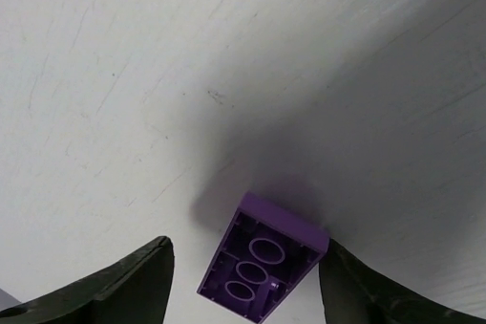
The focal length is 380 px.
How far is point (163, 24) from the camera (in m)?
0.110
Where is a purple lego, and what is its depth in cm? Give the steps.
Location: (270, 248)
Opposite edges: (222, 242), (299, 280)
Size in the image = sqrt((299 - 222)**2 + (280 - 242)**2) = 86 px
Real size ~ 3.0 cm
Distance from the camera = focal length * real size / size in the image = 380 * 3.0 / 86 = 13.3 cm
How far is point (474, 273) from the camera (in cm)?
13.4
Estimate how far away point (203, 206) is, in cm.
16.0
